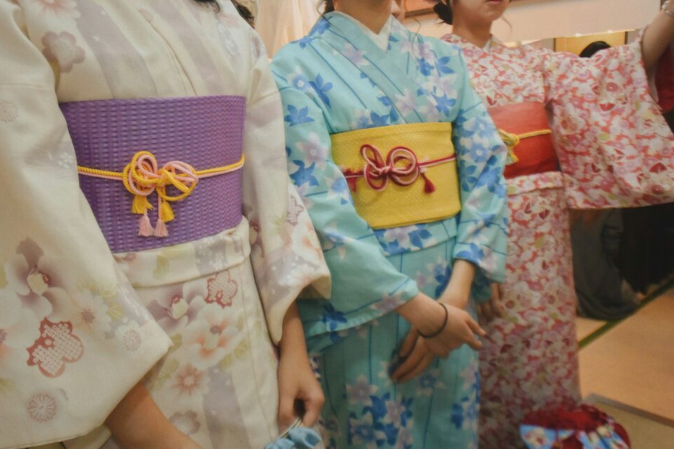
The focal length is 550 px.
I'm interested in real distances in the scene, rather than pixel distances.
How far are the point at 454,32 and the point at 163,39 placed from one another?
4.04 feet

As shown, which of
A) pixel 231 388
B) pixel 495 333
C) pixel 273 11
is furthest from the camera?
pixel 273 11

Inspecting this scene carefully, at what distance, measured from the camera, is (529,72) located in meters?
1.71

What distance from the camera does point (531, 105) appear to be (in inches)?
65.7

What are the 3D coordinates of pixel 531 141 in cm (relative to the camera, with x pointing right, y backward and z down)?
(58, -165, -25)

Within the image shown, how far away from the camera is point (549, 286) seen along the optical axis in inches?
66.6

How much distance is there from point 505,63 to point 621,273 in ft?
6.03

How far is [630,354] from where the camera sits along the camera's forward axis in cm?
251

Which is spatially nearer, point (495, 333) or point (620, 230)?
point (495, 333)

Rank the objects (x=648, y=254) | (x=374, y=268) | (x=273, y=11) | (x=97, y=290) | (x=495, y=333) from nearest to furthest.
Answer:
1. (x=97, y=290)
2. (x=374, y=268)
3. (x=495, y=333)
4. (x=273, y=11)
5. (x=648, y=254)

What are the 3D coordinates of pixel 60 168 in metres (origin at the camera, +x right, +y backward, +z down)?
(-0.34, -0.68, -0.07)

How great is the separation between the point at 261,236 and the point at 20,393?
408 mm

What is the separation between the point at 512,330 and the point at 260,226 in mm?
1053

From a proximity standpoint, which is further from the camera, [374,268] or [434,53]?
[434,53]

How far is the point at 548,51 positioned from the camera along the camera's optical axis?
71.2 inches

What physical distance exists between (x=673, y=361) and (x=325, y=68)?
217 centimetres

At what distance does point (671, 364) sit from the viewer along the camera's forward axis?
2.40 m

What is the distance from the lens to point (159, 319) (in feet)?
2.48

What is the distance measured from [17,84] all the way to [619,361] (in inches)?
100

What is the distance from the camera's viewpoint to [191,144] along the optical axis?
0.80 metres

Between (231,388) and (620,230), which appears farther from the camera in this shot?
(620,230)

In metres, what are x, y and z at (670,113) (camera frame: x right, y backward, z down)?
(1.82, -3.02, -0.61)

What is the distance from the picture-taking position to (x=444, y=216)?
3.98 ft
